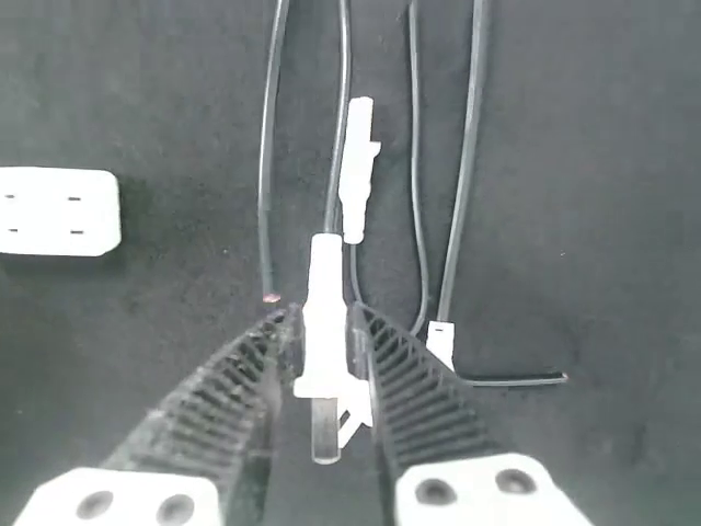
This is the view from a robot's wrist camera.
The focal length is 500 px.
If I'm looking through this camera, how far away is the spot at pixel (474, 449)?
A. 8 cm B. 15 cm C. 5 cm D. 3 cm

A

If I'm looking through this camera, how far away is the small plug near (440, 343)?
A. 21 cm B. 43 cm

A

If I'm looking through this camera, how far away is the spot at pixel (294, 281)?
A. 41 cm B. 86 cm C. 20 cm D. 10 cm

C

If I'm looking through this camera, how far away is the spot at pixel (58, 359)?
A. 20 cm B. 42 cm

A

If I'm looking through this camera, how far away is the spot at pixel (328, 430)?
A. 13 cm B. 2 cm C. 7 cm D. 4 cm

A

